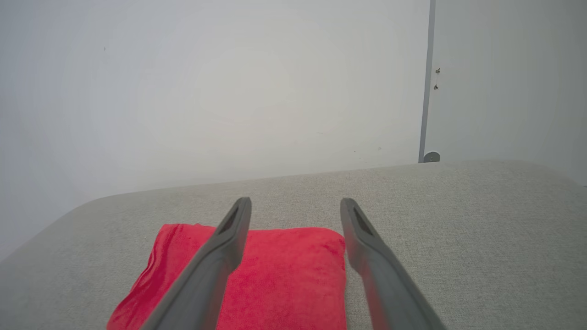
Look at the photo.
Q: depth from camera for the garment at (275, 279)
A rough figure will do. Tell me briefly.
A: The camera is separated from the garment at (275, 279) by 21 centimeters.
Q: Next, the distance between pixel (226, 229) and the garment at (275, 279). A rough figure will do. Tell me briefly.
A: Straight-line distance, pixel (226, 229) to the garment at (275, 279): 14 centimeters.
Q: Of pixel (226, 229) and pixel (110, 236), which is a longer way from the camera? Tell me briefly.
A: Between pixel (226, 229) and pixel (110, 236), the greater distance from the camera belongs to pixel (110, 236).
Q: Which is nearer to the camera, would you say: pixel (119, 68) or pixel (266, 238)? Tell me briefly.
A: Looking at pixel (119, 68) and pixel (266, 238), the camera sits closer to pixel (266, 238).
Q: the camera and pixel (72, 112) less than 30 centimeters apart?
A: no
